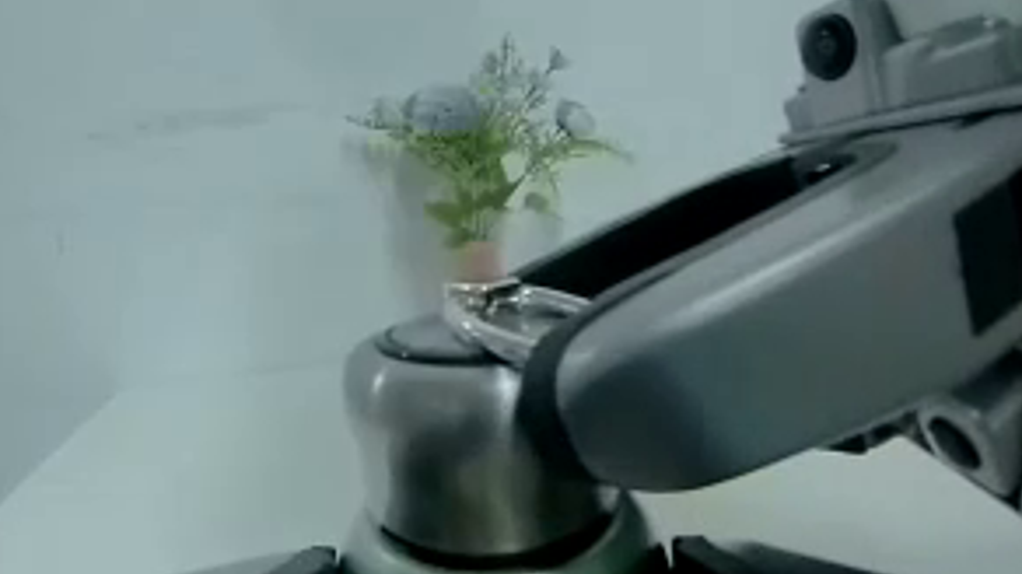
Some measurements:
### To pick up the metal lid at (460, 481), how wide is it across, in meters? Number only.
0.051

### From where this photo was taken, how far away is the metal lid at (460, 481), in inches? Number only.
3.6

